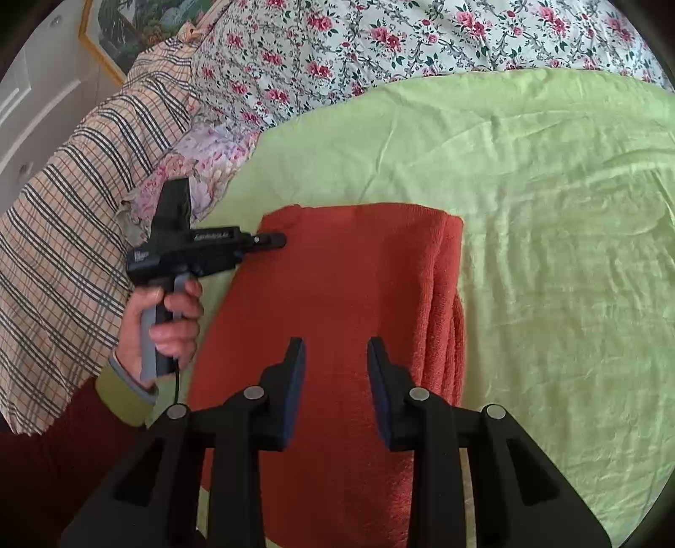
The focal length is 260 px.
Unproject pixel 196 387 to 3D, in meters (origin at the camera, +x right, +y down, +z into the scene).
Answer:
(-0.138, 0.109, 0.217)

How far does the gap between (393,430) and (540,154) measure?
0.300 metres

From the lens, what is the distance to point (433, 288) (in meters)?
0.151

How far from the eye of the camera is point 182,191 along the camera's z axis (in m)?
0.245

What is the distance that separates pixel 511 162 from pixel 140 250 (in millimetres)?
399

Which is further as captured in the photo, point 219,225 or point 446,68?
point 219,225

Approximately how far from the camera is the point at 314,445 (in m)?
0.140

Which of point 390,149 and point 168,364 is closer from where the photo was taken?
point 168,364

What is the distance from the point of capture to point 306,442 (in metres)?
0.143

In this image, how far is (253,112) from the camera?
1.808 ft

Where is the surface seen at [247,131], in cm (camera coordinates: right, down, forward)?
(-24.3, -41.1, 61.2)

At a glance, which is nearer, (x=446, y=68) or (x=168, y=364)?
(x=168, y=364)

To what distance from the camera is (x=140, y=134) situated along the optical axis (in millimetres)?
471

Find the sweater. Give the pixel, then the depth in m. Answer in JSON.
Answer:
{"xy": [346, 287], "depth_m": 0.197}

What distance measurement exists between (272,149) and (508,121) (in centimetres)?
46.4

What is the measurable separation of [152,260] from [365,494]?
259 mm

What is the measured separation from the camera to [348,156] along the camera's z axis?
0.355m

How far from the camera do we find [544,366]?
116 mm
